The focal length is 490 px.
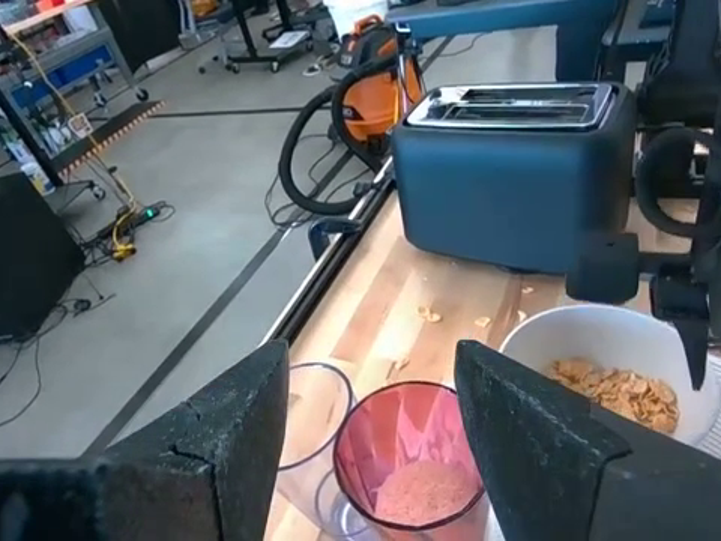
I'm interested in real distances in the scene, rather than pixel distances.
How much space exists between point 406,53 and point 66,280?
7.051 ft

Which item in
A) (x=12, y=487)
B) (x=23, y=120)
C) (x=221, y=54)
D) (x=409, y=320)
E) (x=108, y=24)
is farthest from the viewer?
(x=221, y=54)

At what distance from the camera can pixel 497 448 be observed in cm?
8.6

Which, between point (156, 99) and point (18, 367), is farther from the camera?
point (156, 99)

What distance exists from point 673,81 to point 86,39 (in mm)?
5157

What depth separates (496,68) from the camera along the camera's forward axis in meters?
3.295

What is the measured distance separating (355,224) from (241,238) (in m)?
1.883

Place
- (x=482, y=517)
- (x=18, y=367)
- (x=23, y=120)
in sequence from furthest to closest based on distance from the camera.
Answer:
(x=23, y=120)
(x=18, y=367)
(x=482, y=517)

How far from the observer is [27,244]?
7.283ft

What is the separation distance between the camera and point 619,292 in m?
0.304

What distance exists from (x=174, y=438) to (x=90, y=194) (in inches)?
149.91

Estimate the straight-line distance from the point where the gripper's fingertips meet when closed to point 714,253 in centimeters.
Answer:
24.2

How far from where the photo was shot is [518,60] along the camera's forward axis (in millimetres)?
3316

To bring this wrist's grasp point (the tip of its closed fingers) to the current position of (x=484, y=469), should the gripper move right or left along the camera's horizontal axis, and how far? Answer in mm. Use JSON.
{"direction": "right", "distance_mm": 20}

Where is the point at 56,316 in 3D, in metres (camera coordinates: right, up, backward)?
(-1.501, -0.226, -2.289)

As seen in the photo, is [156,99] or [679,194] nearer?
[679,194]

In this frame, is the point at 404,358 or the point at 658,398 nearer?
the point at 658,398

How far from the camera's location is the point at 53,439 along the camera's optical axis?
5.487 feet

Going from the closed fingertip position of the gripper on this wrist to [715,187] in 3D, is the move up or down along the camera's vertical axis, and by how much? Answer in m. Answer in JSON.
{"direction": "up", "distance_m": 0.064}

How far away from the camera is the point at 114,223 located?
2824mm

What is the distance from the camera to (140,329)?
6.777ft

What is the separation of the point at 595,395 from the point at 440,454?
0.562ft

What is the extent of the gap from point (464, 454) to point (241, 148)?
3.352m

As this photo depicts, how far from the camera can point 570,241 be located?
501 millimetres

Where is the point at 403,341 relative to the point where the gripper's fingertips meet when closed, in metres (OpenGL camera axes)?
(0.043, -0.058, -0.428)

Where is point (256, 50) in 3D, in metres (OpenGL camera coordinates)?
(-1.062, 2.227, -4.861)

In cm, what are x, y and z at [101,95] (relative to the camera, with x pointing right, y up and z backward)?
(-254.1, 171.6, -459.2)
